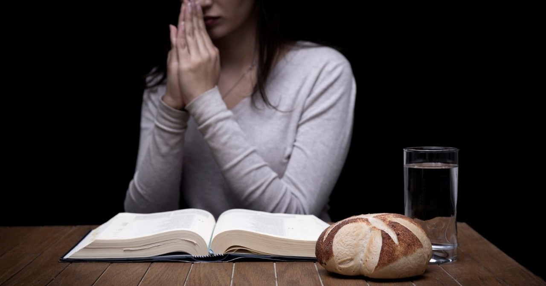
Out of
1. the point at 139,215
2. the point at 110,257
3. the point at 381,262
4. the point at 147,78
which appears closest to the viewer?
the point at 381,262

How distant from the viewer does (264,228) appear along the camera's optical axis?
97 centimetres

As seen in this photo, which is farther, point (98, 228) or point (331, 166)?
point (331, 166)

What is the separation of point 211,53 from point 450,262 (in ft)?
2.67

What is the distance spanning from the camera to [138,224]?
41.7 inches

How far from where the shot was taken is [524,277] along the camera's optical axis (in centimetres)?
83

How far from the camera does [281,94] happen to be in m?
1.58

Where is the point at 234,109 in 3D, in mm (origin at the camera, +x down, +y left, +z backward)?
(-94, 108, -1596)

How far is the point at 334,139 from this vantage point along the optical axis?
4.86 feet

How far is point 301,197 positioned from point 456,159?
0.58 m

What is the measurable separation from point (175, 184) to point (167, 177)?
47 millimetres

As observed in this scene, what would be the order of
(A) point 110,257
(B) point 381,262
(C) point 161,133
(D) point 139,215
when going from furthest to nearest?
1. (C) point 161,133
2. (D) point 139,215
3. (A) point 110,257
4. (B) point 381,262

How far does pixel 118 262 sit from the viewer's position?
0.92 m

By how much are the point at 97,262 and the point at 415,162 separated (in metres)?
0.53

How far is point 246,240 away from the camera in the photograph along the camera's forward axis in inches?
36.4

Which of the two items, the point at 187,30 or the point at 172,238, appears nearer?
the point at 172,238

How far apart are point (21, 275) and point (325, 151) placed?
804 mm

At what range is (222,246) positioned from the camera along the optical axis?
36.4 inches

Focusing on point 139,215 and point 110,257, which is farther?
point 139,215

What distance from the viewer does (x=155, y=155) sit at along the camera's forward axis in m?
1.48

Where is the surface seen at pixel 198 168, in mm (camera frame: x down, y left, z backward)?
(72, 213, -1623)

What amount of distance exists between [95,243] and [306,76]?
0.83 m

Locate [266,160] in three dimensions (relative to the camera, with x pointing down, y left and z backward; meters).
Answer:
(0.05, 0.02, -1.56)
